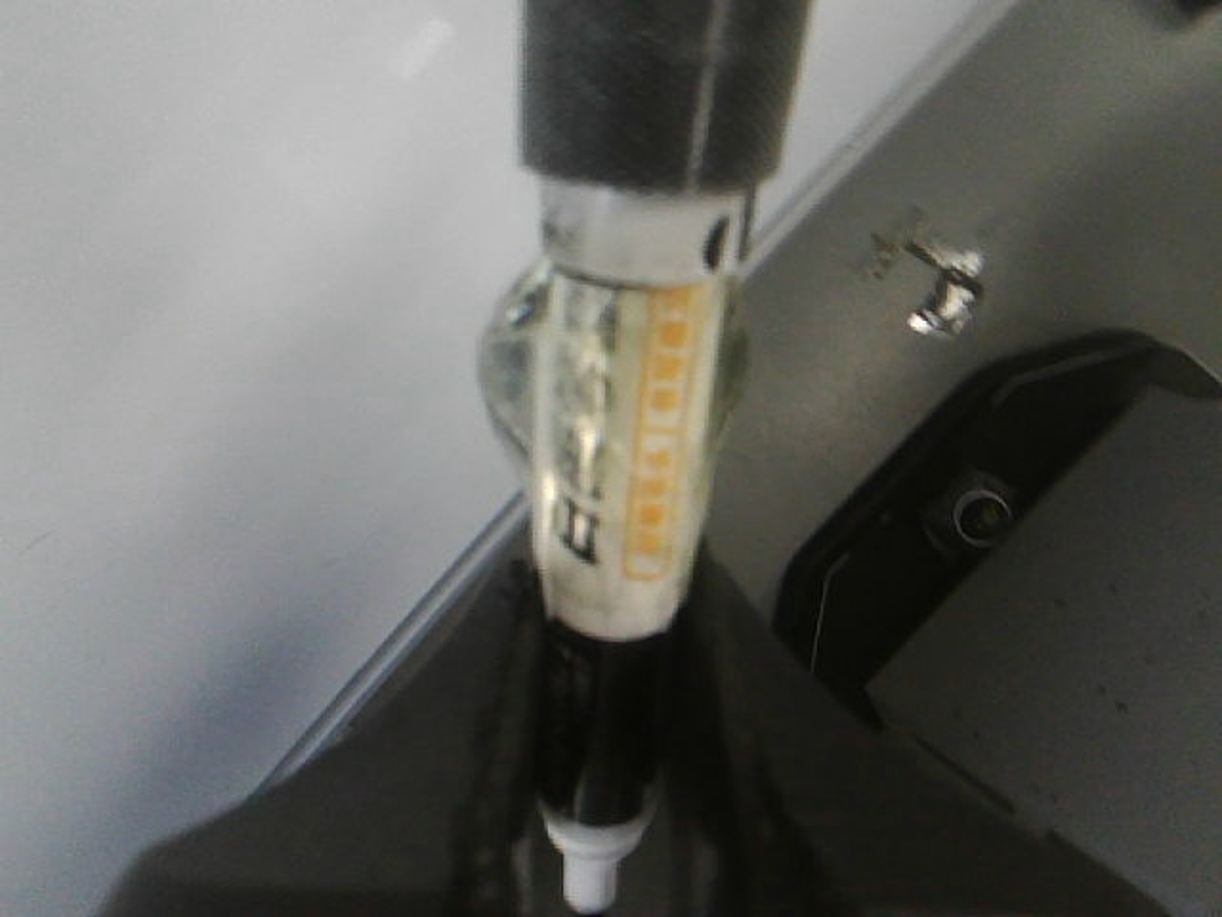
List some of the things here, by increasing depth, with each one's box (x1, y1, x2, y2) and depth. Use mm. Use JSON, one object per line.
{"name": "black plastic part", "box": [521, 0, 810, 191], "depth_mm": 76}
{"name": "black plastic part", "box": [537, 621, 670, 825], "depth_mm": 107}
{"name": "black plastic part", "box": [773, 331, 1222, 724], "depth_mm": 921}
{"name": "small silver metal piece", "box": [905, 239, 983, 340], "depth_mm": 1036}

